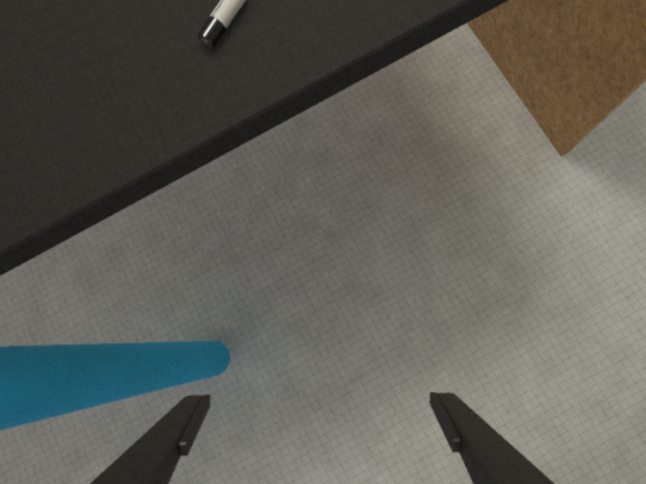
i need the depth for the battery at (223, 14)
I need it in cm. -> 34.1 cm, roughly.
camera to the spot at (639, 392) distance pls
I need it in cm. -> About 104.7 cm.
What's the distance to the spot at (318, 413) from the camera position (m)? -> It's 1.113 m away.
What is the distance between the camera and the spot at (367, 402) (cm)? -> Depth: 110.6 cm.
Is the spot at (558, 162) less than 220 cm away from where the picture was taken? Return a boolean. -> True
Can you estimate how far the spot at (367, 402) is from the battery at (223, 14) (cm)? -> They're about 96.9 cm apart.
